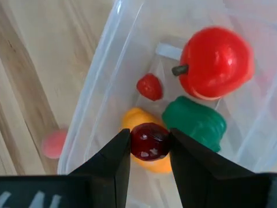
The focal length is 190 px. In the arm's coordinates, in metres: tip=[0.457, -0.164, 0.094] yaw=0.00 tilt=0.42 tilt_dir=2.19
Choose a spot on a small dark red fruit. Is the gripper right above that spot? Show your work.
Small dark red fruit: pixel (149, 142)
Going straight down, the gripper lands at: (152, 136)
Gap right in the image ≈ 0.001 m
Gap up in the image ≈ 0.000 m
Image right, in the arm's axes = (cos(yaw), sin(yaw)) = (cos(0.00), sin(0.00)) = (1.000, 0.000)
Image up, in the arm's axes = (-sin(yaw), cos(yaw)) = (0.000, 1.000)
Move = gap right × image right + gap up × image up = 0.001 × (1.000, 0.000) + 0.000 × (0.000, 1.000) = (0.001, 0.000) m
New position = tip + move = (0.457, -0.164) + (0.001, 0.000) = (0.458, -0.164) m
Length of the move = √(0.001² + 0.000²) = 0.001 m
Lined up (within 0.02 m)? 0.001 < 0.02, so yes
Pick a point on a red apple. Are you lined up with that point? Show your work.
Red apple: pixel (216, 62)
Going straight down, the gripper lands at: (152, 136)
Gap right in the image ≈ 0.041 m
Gap up in the image ≈ 0.049 m
Image right, in the arm's axes = (cos(yaw), sin(yaw)) = (cos(0.00), sin(0.00)) = (1.000, 0.000)
Image up, in the arm's axes = (-sin(yaw), cos(yaw)) = (0.000, 1.000)
Move = gap right × image right + gap up × image up = 0.041 × (1.000, 0.000) + 0.049 × (0.000, 1.000) = (0.041, 0.049) m
New position = tip + move = (0.457, -0.164) + (0.041, 0.049) = (0.498, -0.115) m
Length of the move = √(0.041² + 0.049²) = 0.064 m
Lined up (within 0.02 m)? 0.064 ≥ 0.02, so no
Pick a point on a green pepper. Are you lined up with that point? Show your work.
Green pepper: pixel (194, 120)
Going straight down, the gripper lands at: (152, 136)
Gap right in the image ≈ 0.027 m
Gap up in the image ≈ 0.005 m
Image right, in the arm's axes = (cos(yaw), sin(yaw)) = (cos(0.00), sin(0.00)) = (1.000, 0.000)
Image up, in the arm's axes = (-sin(yaw), cos(yaw)) = (0.000, 1.000)
Move = gap right × image right + gap up × image up = 0.027 × (1.000, 0.000) + 0.005 × (0.000, 1.000) = (0.027, 0.005) m
New position = tip + move = (0.457, -0.164) + (0.027, 0.005) = (0.484, -0.159) m
Length of the move = √(0.027² + 0.005²) = 0.027 m
Lined up (within 0.02 m)? 0.027 ≥ 0.02, so no
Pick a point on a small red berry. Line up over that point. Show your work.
Small red berry: pixel (149, 86)
Going straight down, the gripper lands at: (152, 136)
Gap right in the image ≈ -0.015 m
Gap up in the image ≈ 0.035 m
Image right, in the arm's axes = (cos(yaw), sin(yaw)) = (cos(0.00), sin(0.00)) = (1.000, 0.000)
Image up, in the arm's axes = (-sin(yaw), cos(yaw)) = (0.000, 1.000)
Move = gap right × image right + gap up × image up = -0.015 × (1.000, 0.000) + 0.035 × (0.000, 1.000) = (-0.015, 0.035) m
New position = tip + move = (0.457, -0.164) + (-0.015, 0.035) = (0.442, -0.129) m
Length of the move = √((-0.015)² + 0.035²) = 0.038 m
Lined up before the move (within 0.02 m)? 0.038 ≥ 0.02, so no
